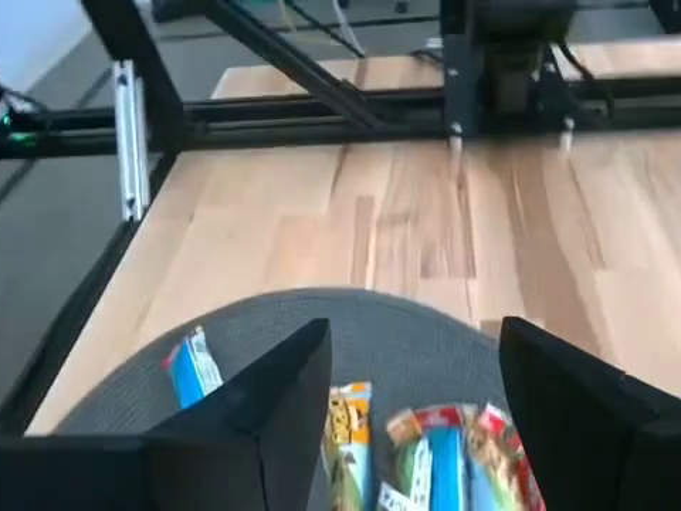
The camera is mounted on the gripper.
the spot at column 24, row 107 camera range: 58.1 cm.
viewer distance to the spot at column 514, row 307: 32.8 cm.
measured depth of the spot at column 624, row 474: 5.8 cm.
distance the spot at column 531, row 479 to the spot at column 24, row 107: 66.5 cm.
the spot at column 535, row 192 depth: 39.9 cm.
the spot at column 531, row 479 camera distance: 23.6 cm.
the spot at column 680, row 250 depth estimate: 33.6 cm.
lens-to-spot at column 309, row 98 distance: 51.8 cm.
